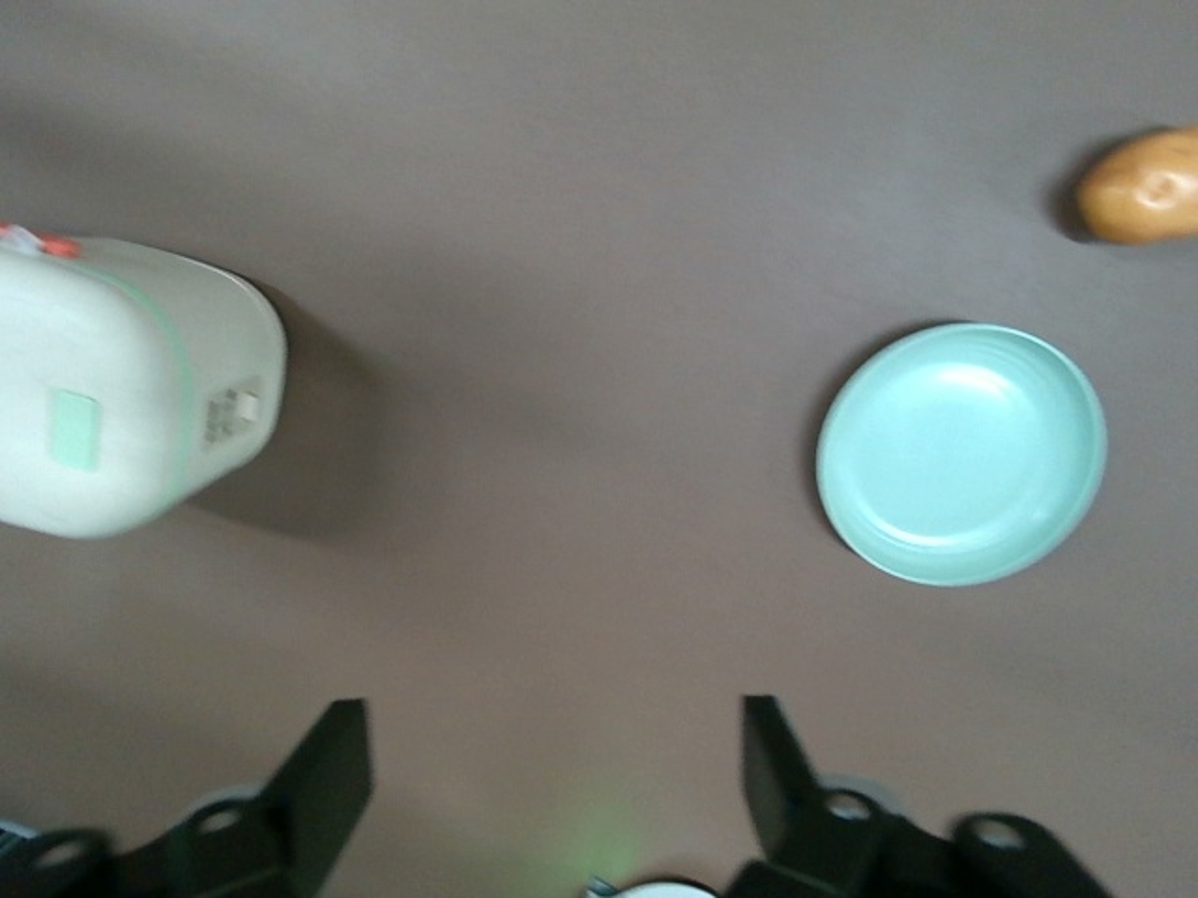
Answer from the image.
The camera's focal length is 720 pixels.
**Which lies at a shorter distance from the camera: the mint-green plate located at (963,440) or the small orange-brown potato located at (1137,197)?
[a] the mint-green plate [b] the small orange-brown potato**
b

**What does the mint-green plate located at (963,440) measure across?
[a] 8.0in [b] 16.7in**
a

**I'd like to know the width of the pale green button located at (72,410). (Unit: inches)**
1.0in.

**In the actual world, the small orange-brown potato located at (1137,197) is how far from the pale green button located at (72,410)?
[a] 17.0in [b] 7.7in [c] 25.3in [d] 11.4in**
c

